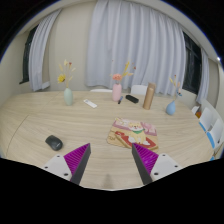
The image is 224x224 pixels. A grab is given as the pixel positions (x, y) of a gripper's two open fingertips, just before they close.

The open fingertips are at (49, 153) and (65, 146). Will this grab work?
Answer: No

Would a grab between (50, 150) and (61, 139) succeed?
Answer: Yes

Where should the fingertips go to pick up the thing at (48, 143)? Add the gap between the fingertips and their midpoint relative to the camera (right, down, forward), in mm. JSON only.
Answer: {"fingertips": [[48, 148], [59, 137]], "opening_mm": 81, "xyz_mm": [-268, 145, 317]}

